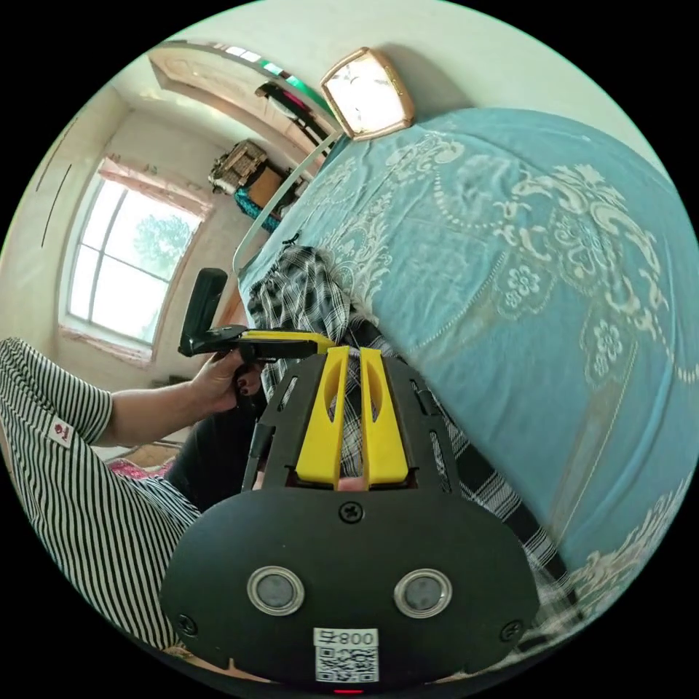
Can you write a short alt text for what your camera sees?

A fisheye view of a gripper with yellow fingers holding plaid fabric beside a blue floral bedspread, with a person in a striped top nearby.

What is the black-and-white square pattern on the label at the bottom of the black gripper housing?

It is a QR code.

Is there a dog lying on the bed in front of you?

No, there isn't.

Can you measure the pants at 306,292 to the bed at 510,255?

roughly 322 mm

